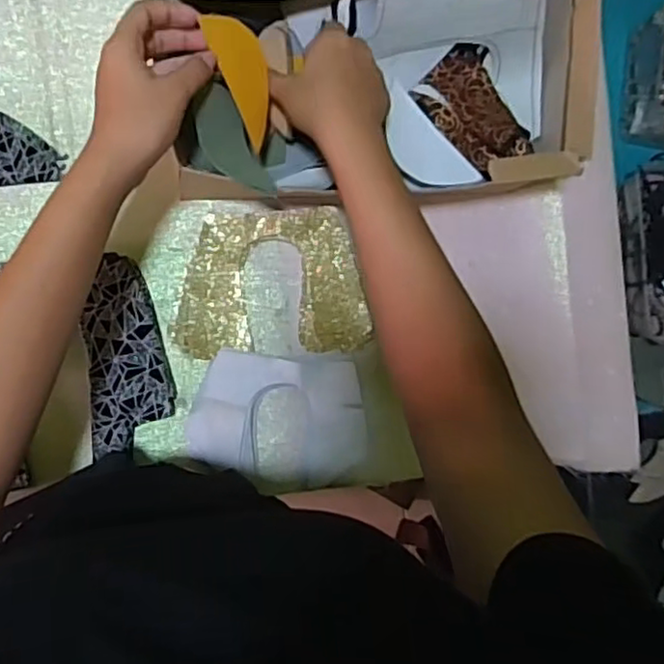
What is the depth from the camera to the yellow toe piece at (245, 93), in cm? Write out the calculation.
Opposite edges: (202, 15), (261, 154)
True size parallel to the image plane ~ 10.9 cm
Size in pixels = sqrt((261 - 202)**2 + (154 - 15)**2) = 151 px
Focal length ~ 660 px
Distance from the camera = focal length * true size / size in pixels = 660 * 10.9 / 151 = 47.6 cm
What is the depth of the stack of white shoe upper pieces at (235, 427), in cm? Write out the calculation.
Opposite edges: (184, 427), (366, 427)
True size parallel to the image plane ~ 16.1 cm
Size in pixels = 366 - 184 = 182 px
Distance from the camera = focal length * true size / size in pixels = 660 * 16.1 / 182 = 58.4 cm
